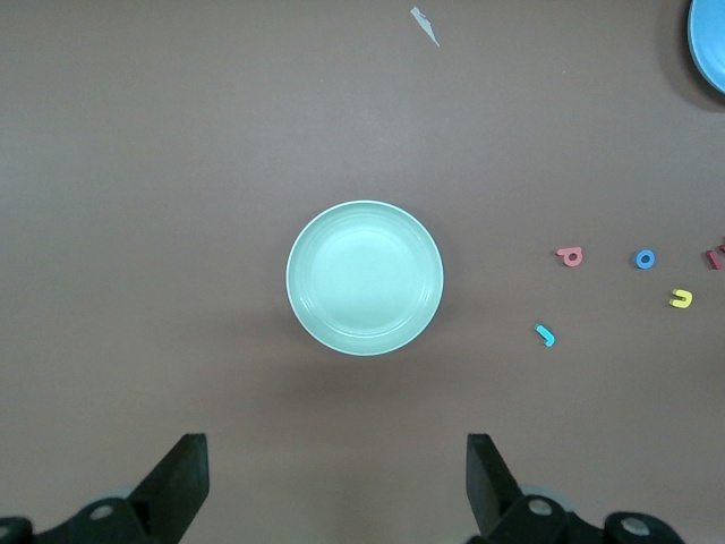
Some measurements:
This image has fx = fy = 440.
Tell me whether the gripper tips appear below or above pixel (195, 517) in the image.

Above

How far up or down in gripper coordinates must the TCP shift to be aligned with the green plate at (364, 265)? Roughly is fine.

Up: 4 cm

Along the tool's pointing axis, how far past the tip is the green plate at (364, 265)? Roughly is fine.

41 cm

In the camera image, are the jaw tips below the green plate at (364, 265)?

Yep

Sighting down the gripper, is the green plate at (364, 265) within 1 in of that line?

Nope

